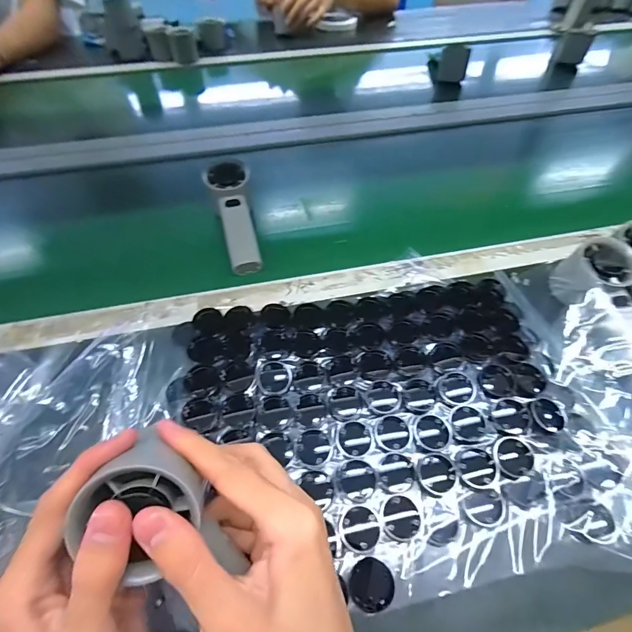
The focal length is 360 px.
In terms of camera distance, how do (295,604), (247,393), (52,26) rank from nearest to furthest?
(295,604), (247,393), (52,26)

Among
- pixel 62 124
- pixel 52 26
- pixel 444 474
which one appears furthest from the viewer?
pixel 62 124

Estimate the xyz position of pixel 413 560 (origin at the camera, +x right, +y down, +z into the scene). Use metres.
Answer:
(0.070, 0.176, 0.261)

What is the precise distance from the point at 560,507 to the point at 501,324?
16.4 cm

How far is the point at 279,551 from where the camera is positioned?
0.161 m

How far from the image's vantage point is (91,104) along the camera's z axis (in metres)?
1.052

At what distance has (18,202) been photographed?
2.620 feet

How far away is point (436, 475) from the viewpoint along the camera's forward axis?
0.965ft

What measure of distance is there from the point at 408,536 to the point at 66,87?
4.091 ft

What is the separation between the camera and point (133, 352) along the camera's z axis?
0.336 m

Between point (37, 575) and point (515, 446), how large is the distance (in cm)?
31.9

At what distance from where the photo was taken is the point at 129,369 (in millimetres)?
328

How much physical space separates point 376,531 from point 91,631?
0.612 ft

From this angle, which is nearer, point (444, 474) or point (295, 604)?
point (295, 604)

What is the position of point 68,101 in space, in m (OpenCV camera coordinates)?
(-0.663, -0.575, 0.976)

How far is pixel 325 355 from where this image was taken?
348mm

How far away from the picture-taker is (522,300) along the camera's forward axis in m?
0.387

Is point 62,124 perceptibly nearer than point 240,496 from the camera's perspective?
No

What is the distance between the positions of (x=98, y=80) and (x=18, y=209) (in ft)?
1.638

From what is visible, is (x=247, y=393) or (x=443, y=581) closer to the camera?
(x=443, y=581)

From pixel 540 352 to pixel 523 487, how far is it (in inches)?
5.01

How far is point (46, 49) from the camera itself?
0.876 m

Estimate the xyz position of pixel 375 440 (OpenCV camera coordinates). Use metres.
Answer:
(0.050, 0.106, 0.308)
